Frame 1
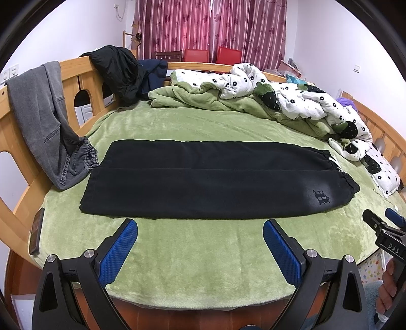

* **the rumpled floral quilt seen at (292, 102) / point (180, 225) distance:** 0.815 m
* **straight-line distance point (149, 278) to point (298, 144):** 0.774 m
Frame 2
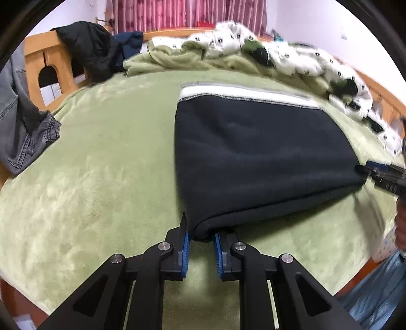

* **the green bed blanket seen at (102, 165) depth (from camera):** 0.195 m
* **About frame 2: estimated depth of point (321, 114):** 0.241 m
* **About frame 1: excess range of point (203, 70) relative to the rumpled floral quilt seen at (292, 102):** 0.268 m
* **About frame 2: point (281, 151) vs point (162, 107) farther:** Point (162, 107)
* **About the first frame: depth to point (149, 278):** 0.228 m
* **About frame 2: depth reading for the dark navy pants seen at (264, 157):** 0.159 m
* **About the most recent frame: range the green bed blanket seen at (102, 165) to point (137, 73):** 0.676 m
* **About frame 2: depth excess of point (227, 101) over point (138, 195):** 0.078 m
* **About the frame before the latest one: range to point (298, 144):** 0.635 m
